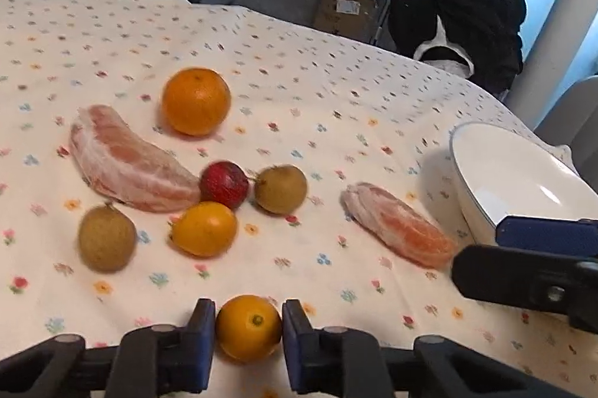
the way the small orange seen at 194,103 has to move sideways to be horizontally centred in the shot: right.
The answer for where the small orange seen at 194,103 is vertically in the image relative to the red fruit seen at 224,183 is up.
